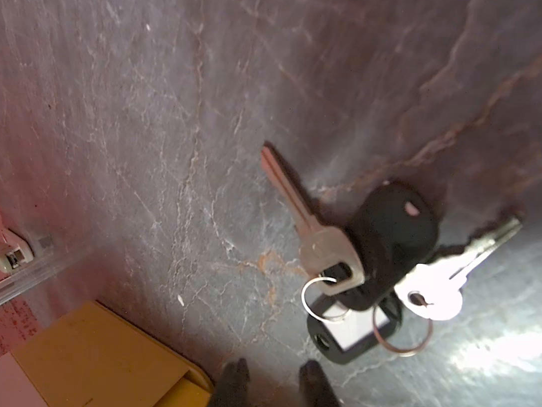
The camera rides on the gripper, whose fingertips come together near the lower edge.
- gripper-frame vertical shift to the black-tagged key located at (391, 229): 3.6 cm up
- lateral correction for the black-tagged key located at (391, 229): 3.5 cm right
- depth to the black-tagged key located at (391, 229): 9.6 cm
